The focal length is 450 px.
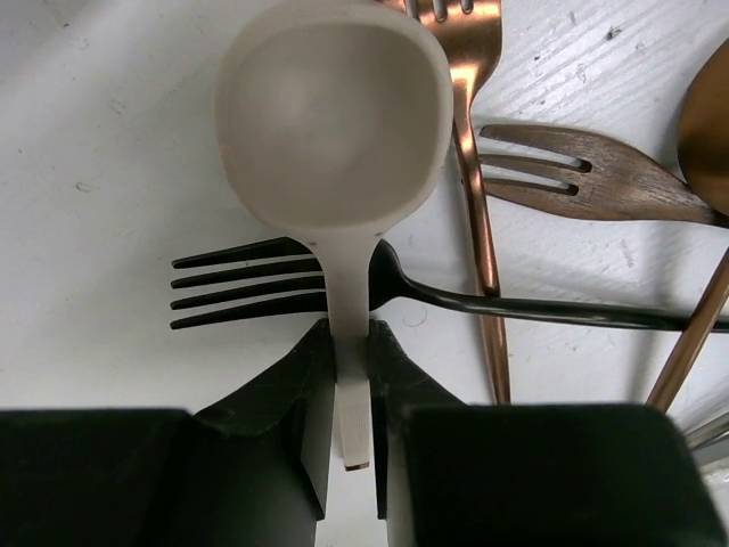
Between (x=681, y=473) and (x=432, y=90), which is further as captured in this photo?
(x=432, y=90)

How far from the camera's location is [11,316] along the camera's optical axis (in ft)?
0.432

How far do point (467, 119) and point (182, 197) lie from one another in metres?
0.075

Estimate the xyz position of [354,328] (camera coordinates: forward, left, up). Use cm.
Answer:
(12.8, 0.4, -1.4)

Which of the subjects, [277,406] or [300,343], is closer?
[277,406]

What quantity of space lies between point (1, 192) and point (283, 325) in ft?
0.268

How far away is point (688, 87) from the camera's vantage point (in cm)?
11.3

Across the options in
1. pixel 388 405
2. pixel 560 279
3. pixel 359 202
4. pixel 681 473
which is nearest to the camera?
pixel 681 473

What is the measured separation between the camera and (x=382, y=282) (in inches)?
5.09

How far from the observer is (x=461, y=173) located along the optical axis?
0.392ft

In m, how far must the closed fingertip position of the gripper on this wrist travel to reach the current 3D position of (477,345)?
0.048

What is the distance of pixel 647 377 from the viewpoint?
0.185 metres

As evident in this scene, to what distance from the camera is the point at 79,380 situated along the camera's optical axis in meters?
0.150

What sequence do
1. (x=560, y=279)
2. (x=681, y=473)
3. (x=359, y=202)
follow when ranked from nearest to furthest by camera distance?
(x=681, y=473)
(x=359, y=202)
(x=560, y=279)

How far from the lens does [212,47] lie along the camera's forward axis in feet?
0.315

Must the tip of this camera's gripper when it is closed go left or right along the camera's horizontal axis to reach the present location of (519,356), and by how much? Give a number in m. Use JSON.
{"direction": "right", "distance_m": 0.063}

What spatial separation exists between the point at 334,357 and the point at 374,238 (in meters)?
0.044

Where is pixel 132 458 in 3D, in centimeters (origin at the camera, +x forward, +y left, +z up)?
(3.2, 1.7, -1.3)

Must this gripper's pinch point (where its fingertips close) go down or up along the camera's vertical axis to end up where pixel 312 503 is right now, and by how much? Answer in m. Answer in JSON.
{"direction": "down", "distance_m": 0.030}

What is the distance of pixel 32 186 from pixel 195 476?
0.106 m

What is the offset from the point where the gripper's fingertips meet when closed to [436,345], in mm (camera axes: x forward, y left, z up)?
(10, -30, -7)

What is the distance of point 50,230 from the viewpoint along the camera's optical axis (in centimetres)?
11.7

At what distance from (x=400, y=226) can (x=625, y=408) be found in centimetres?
9.8

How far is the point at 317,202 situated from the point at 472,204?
0.150ft

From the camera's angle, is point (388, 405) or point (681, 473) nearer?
point (681, 473)

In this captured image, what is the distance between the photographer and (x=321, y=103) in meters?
0.095

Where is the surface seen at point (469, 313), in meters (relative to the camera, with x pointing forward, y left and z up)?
(0.152, -0.035, -0.012)
